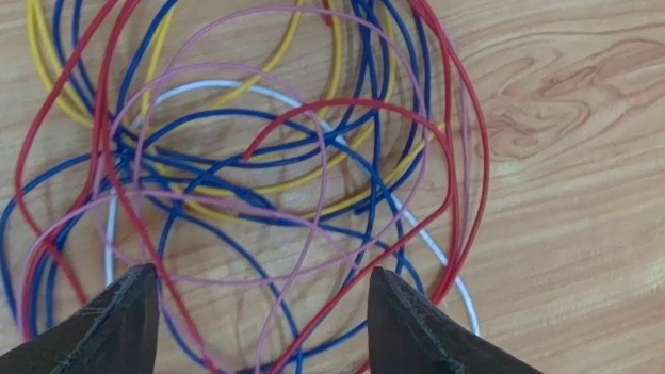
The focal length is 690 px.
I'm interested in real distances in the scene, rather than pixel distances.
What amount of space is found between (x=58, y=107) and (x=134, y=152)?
0.026m

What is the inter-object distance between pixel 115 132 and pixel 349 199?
7.8 cm

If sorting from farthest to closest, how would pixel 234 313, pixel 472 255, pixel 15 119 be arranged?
1. pixel 472 255
2. pixel 234 313
3. pixel 15 119

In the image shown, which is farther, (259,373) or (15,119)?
(259,373)

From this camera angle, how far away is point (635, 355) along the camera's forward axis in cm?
27.8

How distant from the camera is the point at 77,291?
0.202 metres

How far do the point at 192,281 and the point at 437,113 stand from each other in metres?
0.098

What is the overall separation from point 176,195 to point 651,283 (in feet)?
0.613

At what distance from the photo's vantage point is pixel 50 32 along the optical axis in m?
0.191

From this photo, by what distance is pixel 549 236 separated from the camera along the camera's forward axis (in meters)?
0.257

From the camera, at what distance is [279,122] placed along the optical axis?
7.73 inches

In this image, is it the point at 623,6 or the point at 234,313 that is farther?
the point at 623,6

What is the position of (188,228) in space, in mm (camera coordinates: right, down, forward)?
(-45, 13, 212)

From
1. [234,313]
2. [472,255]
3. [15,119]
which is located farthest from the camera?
[472,255]

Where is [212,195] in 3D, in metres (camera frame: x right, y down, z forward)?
(-0.037, 0.003, 0.211)

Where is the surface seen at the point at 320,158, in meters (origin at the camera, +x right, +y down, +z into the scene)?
(-0.005, -0.009, 0.222)

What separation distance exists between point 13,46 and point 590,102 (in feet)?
0.632

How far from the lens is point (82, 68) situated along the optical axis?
186 millimetres

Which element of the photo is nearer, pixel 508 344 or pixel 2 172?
pixel 2 172

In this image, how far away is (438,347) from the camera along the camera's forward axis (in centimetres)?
10.0

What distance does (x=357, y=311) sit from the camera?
0.235 meters

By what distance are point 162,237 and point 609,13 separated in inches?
6.75

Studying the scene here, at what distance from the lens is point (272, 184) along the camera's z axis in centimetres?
21.9
